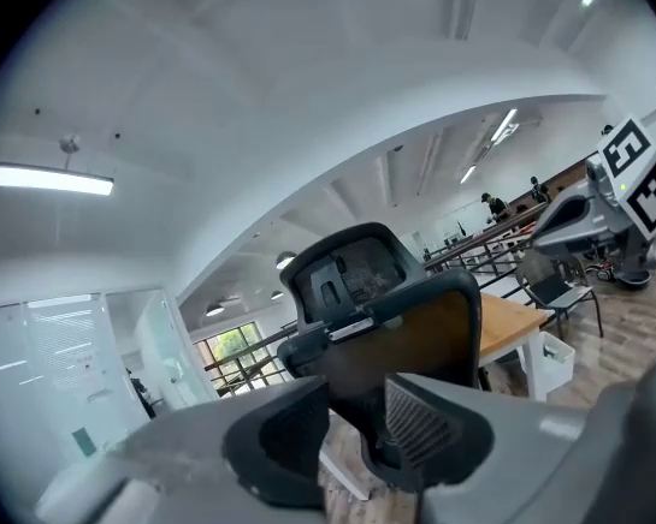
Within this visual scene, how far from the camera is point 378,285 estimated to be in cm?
35.3

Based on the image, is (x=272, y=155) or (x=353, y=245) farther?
(x=272, y=155)

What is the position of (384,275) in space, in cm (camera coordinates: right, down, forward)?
(11.5, 2.7, 35.8)

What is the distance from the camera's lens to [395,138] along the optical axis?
1497 millimetres

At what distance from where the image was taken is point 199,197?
234.7 cm

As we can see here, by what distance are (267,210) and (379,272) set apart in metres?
1.83

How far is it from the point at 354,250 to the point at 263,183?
196.9 centimetres

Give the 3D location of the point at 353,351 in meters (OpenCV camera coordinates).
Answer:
(0.050, 0.188, 0.349)

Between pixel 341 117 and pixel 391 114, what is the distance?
505mm

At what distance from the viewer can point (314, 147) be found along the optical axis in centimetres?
173.8

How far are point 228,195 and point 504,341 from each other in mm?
2726

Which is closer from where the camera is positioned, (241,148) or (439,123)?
(439,123)

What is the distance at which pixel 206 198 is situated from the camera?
2.30 meters

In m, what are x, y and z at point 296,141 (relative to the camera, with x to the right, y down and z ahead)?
(-0.357, -1.308, 1.809)

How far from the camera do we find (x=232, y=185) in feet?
6.97

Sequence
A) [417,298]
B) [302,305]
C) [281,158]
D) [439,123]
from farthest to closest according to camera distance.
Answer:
[281,158] > [439,123] > [302,305] > [417,298]

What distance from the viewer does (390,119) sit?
4.831ft

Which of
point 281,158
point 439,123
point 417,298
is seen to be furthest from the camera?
point 281,158

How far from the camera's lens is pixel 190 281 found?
246.5cm

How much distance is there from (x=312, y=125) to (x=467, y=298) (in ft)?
7.12

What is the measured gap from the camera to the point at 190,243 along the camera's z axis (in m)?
2.45

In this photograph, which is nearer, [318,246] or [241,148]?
[318,246]

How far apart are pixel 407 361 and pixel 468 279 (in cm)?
22.1
